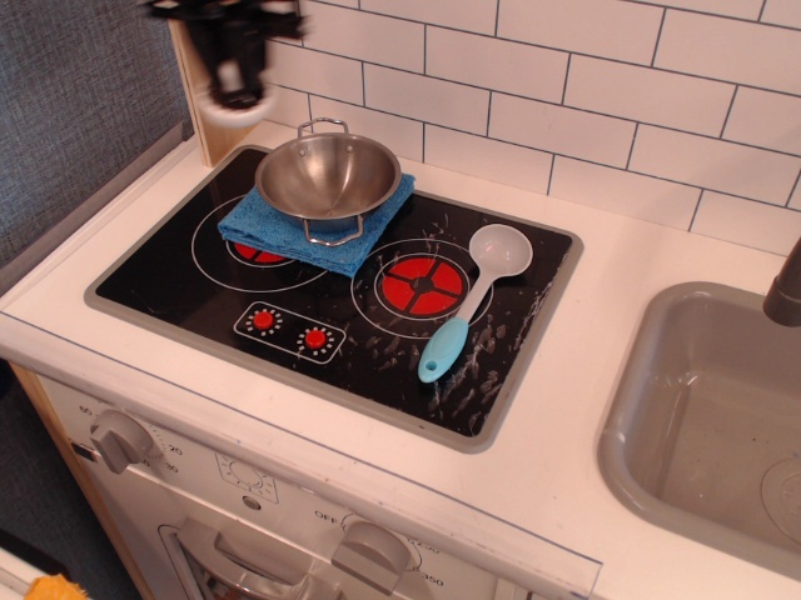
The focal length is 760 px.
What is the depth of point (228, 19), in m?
0.430
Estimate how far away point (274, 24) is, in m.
0.426
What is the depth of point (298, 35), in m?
0.428
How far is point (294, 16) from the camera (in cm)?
42.2
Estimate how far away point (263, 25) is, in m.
0.430
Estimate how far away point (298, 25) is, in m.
0.423
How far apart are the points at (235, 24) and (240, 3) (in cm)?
1.3
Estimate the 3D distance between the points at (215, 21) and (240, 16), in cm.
2.3
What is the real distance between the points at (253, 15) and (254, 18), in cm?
0.2
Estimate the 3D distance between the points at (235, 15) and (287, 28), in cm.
2.9
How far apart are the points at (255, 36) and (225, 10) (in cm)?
2.2
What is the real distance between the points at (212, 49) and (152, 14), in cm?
4.0
